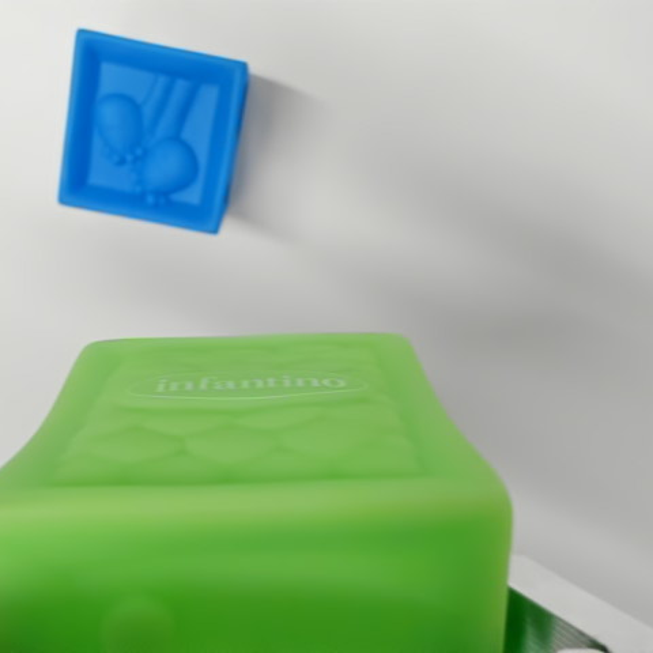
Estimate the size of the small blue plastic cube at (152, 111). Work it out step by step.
Actual span: about 5.3 cm
Edges: (132, 217), (165, 48)
Span in the image = sqrt((165 - 132)^2 + (217 - 48)^2) = 172 px
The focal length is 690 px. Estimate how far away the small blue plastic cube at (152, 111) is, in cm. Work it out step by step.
Depth = focal length * actual span / span in the image = 690 * 5.3 / 172 = 21.3 cm
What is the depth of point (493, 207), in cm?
27.6
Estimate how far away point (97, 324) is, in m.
0.289
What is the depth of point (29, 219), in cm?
27.6
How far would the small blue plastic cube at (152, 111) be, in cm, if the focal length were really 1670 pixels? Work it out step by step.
Depth = focal length * actual span / span in the image = 1670 * 5.3 / 172 = 51.5 cm
